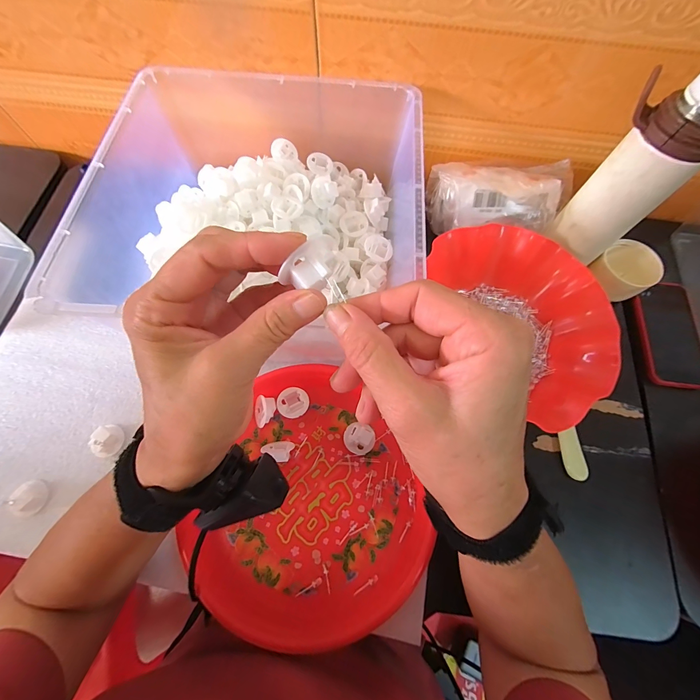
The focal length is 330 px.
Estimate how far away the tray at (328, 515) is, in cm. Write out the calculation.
Edge pixels: (313, 365), (313, 654)
Physical size: about 27.9 cm
Size in pixels = 654 - 365 = 289 px
Distance from the camera = focal length * physical size / size in pixels = 330 * 27.9 / 289 = 31.9 cm
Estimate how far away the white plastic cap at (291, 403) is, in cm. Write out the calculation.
Edge pixels: (276, 403), (309, 403)
Physical size: about 3.6 cm
Size in pixels = 309 - 276 = 33 px
Distance from the camera = focal length * physical size / size in pixels = 330 * 3.6 / 33 = 36.0 cm
